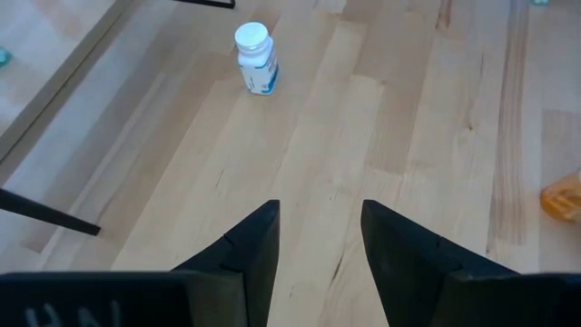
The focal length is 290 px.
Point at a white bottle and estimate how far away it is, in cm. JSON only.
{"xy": [256, 57], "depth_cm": 35.1}
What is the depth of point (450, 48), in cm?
40.9
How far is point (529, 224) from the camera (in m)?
0.302
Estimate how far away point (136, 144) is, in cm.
39.8
